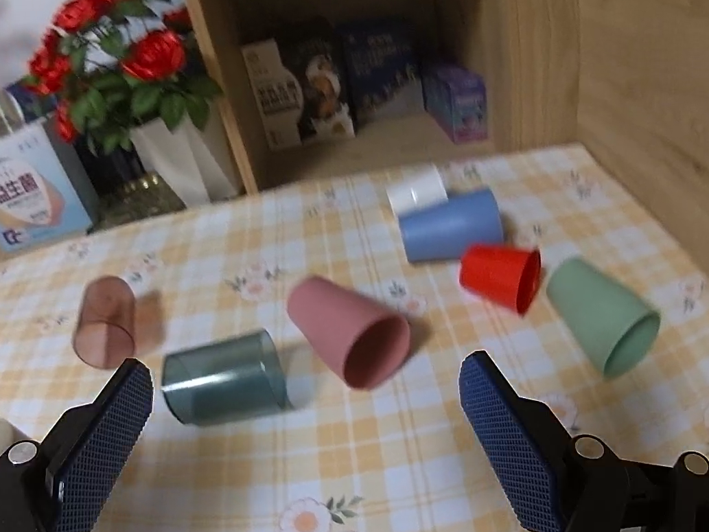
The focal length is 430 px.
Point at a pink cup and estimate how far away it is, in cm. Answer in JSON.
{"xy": [337, 322], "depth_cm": 32.8}
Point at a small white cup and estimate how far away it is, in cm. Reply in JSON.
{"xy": [421, 191], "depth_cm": 47.4}
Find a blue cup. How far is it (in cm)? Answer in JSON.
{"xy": [440, 232], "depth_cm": 41.5}
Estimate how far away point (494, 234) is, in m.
0.395
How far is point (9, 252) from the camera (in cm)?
80.2
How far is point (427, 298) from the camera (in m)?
0.413
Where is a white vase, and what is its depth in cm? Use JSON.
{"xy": [189, 157], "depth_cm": 61.7}
